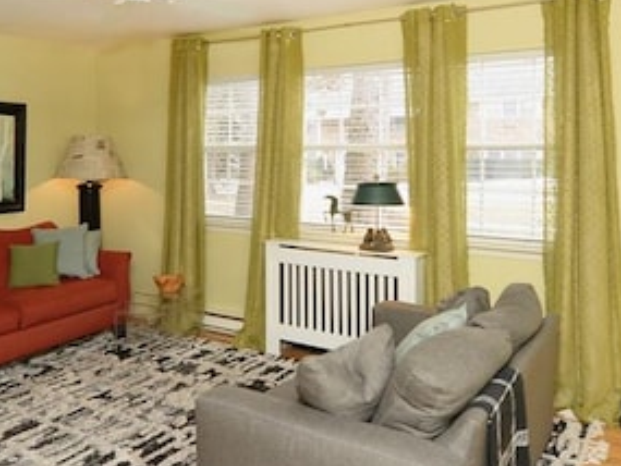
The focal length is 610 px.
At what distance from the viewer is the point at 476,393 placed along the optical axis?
6.97 ft

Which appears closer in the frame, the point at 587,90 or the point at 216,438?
the point at 216,438

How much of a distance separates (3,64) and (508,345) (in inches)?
182

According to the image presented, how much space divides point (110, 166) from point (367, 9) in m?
2.59

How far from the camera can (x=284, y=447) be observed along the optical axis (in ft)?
6.69

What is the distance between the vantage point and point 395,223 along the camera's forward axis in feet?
14.7

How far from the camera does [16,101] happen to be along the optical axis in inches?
199

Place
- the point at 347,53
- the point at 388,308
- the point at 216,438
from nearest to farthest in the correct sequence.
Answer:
1. the point at 216,438
2. the point at 388,308
3. the point at 347,53

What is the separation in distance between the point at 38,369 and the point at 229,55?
2827 mm

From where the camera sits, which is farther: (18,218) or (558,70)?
(18,218)

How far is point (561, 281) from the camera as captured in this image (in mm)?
3782

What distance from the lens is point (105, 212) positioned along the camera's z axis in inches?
229

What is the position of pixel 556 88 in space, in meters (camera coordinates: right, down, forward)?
(1.44, -0.87, 3.71)

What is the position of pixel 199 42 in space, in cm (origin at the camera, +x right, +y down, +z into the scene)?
(-94, -160, 495)

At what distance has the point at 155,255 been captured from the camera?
549cm

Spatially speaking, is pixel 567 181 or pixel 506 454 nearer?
pixel 506 454

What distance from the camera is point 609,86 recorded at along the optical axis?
3598 millimetres

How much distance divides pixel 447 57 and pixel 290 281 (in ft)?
6.29

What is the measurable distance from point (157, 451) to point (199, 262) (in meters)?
2.20

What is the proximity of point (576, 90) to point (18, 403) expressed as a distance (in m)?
3.79

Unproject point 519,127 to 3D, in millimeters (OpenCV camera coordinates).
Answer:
(1304, -680, 3962)

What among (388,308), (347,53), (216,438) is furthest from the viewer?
(347,53)

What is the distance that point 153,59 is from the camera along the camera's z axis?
5355 mm
